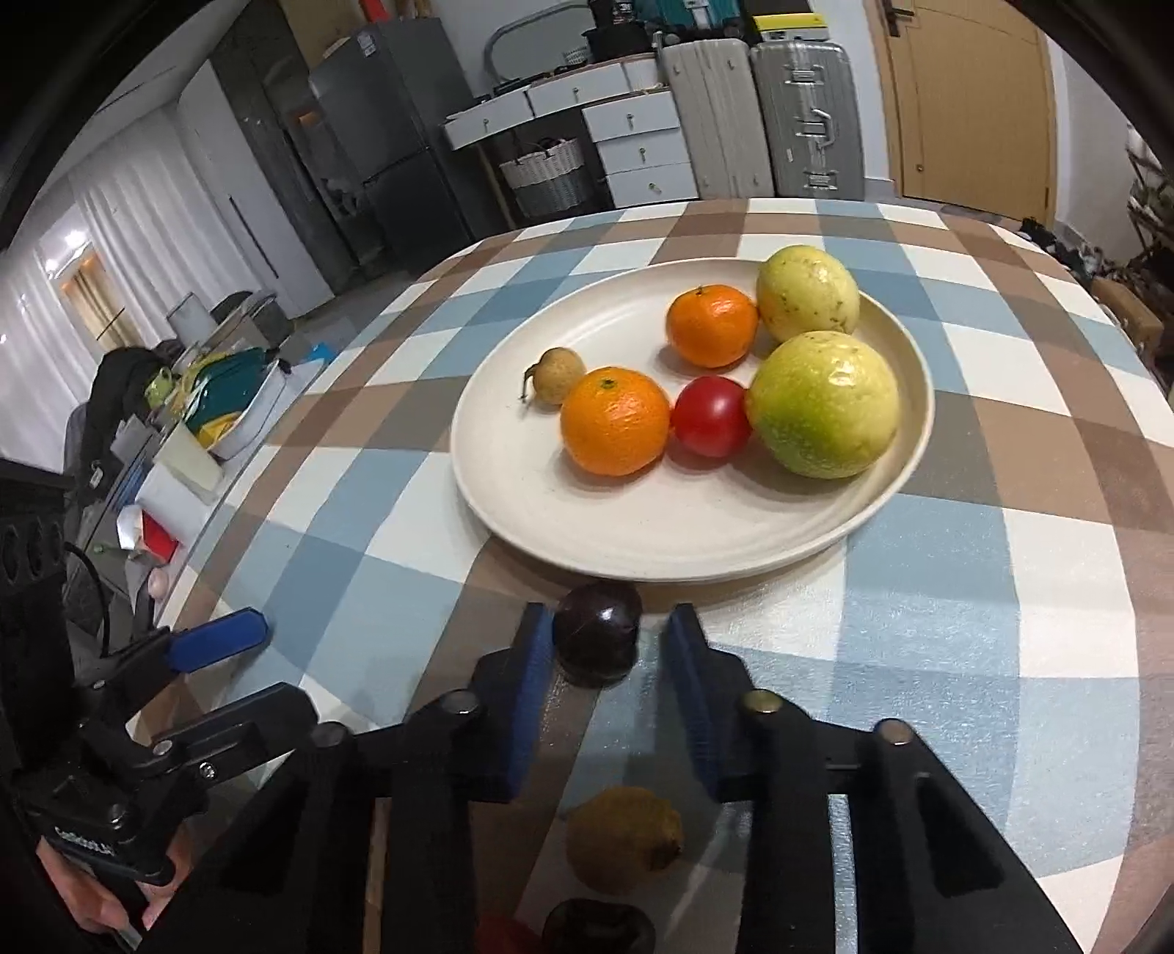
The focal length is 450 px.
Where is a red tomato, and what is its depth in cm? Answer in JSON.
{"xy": [711, 425], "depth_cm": 14.7}
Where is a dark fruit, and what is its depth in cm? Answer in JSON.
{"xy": [596, 617], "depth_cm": 11.8}
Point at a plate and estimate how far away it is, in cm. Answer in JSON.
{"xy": [690, 518], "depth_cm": 15.3}
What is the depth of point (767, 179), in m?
1.24
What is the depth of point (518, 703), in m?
0.08
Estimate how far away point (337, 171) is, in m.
1.56
